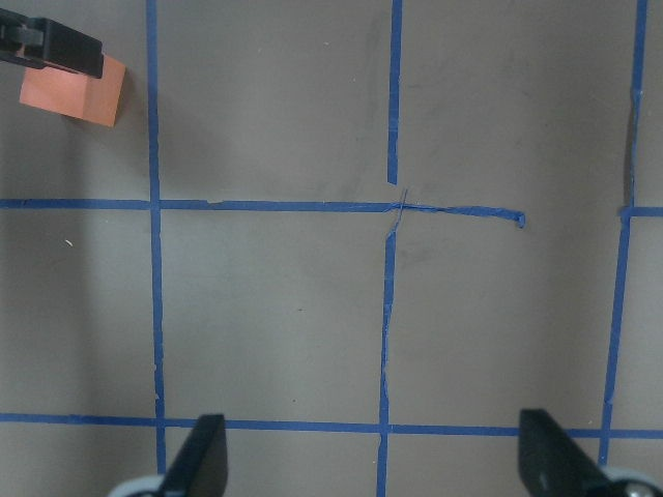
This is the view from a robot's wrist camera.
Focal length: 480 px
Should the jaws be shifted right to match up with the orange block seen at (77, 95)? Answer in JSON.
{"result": false}
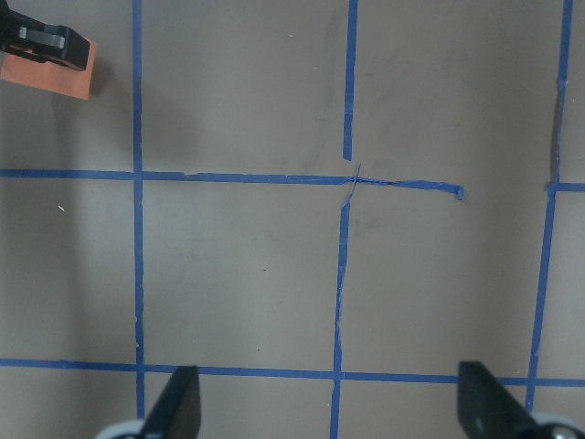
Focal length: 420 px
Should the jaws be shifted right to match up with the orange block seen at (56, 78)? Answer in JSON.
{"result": false}
